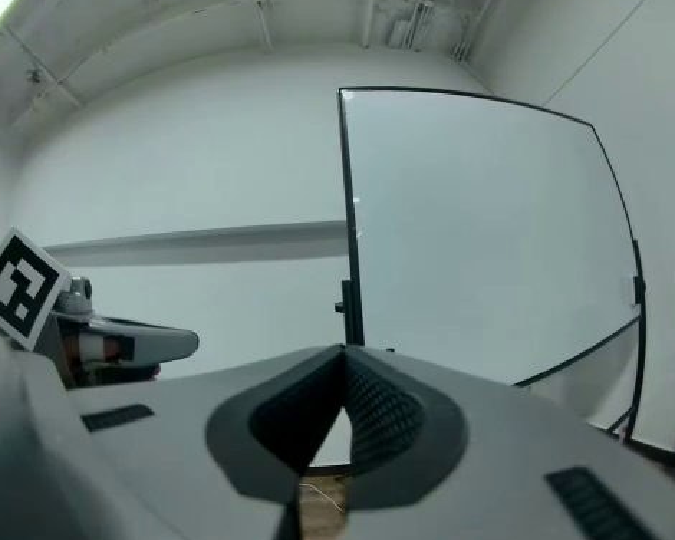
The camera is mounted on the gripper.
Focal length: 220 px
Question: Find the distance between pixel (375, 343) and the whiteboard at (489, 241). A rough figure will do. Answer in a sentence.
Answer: The 3D distance between pixel (375, 343) and the whiteboard at (489, 241) comes to 375 mm.

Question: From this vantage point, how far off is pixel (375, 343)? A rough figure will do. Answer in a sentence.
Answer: From where the picture was taken, pixel (375, 343) is about 457 mm away.

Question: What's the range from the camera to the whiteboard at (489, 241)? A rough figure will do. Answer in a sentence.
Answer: In camera coordinates, the whiteboard at (489, 241) has a depth of 476 mm.

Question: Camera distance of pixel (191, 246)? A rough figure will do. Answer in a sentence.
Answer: The scene depth at pixel (191, 246) is 1130 mm.

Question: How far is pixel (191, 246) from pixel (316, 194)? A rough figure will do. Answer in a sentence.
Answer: The estimated distance from pixel (316, 194) to pixel (191, 246) is 788 mm.

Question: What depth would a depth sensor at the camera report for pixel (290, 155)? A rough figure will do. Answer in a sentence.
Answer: Measured from the camera, pixel (290, 155) is 1080 mm away.

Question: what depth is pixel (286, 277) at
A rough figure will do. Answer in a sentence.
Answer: Pixel (286, 277) has a depth from the camera of 1159 mm.

